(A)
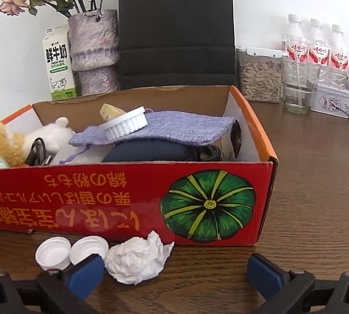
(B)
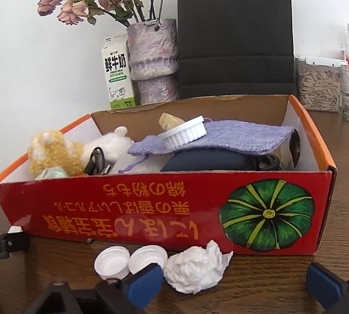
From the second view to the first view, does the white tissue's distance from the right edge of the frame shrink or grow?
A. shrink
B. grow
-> B. grow
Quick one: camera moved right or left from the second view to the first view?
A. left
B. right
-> B. right
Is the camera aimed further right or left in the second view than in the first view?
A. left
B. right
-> A. left
